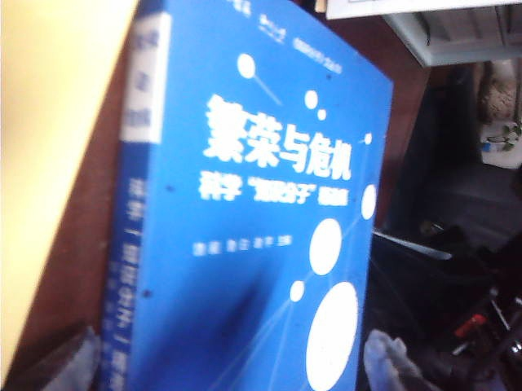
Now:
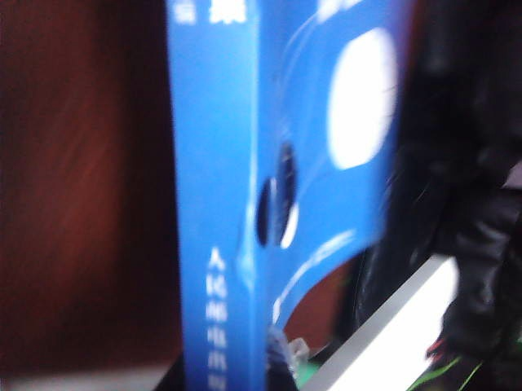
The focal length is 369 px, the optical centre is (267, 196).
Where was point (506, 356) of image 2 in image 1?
out of view
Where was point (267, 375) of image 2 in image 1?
on the gripper
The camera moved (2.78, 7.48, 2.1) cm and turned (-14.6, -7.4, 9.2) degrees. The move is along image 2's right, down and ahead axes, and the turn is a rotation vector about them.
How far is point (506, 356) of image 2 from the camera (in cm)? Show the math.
Match in image 1: out of view, so can't triangulate
Depth: about 41.1 cm
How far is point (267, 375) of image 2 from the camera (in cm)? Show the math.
Match in image 1: it moves with the camera, so can't triangulate
Depth: about 7.7 cm
